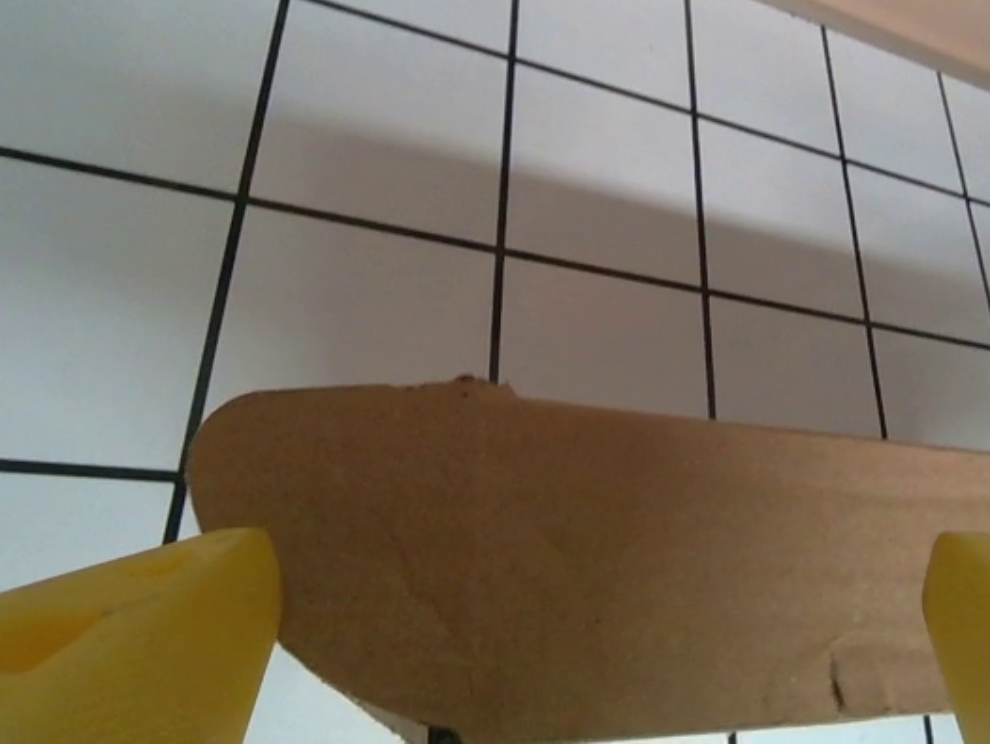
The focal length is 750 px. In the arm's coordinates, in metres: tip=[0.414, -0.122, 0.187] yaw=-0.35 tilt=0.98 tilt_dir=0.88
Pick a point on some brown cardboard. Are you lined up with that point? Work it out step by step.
Brown cardboard: at (512, 569)
Going straight down, the gripper lands at: (560, 575)
Offset right in the picture: about -0.007 m
Offset up in the picture: about 0.001 m
Picture right, in the arm's axes = (cos(yaw), sin(yaw)) = (cos(-0.35), sin(-0.35)) = (0.939, -0.343)
Picture up, in the arm's axes = (-sin(yaw), cos(yaw)) = (0.343, 0.939)
Move = offset right * picture right + offset up * picture up = -0.007 * (0.939, -0.343) + 0.001 * (0.343, 0.939) = (-0.006, 0.003) m
New position = tip + move = (0.414, -0.122) + (-0.006, 0.003) = (0.408, -0.119) m
Distance to move = sqrt((-0.006)^2 + 0.003^2) = 0.007 m
Lined up (within 0.02 m)? 0.007 < 0.02, so yes
